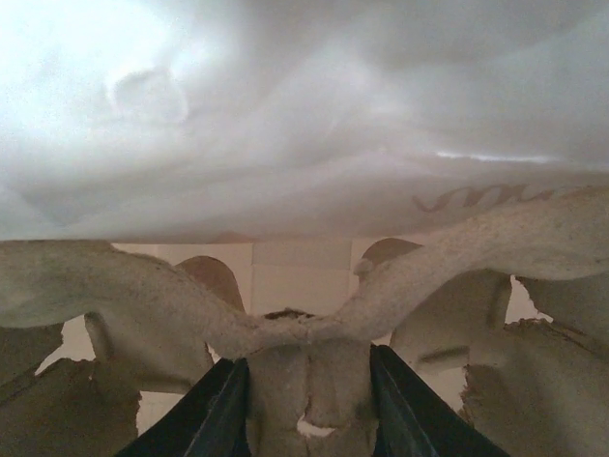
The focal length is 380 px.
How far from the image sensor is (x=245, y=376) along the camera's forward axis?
80mm

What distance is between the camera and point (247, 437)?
8.0cm

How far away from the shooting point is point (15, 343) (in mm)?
98

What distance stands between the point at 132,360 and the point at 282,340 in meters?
0.065

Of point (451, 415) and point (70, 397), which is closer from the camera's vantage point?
point (451, 415)

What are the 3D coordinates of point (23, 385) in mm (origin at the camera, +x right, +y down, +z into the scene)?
(-77, 43, 102)

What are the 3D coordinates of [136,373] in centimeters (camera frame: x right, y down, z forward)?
(-5.1, 4.4, 11.4)

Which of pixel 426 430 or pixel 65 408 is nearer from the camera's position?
pixel 426 430

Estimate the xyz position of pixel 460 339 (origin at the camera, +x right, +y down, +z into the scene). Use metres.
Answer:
(0.046, 0.033, 0.111)

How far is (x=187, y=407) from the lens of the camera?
2.51 inches

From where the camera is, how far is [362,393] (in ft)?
0.247

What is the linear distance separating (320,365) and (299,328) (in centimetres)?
1.0

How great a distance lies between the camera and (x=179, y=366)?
0.110 meters

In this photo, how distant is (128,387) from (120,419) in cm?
1.4

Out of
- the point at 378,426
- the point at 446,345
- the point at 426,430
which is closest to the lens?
the point at 426,430

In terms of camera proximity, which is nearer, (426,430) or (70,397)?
(426,430)

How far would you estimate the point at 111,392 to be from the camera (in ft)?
0.382

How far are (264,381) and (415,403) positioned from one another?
0.094ft

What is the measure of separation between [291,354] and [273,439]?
1.7 centimetres

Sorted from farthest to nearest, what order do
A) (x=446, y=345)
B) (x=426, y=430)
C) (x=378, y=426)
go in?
1. (x=446, y=345)
2. (x=378, y=426)
3. (x=426, y=430)

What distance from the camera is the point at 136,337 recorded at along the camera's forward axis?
108mm

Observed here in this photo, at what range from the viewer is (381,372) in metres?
0.080
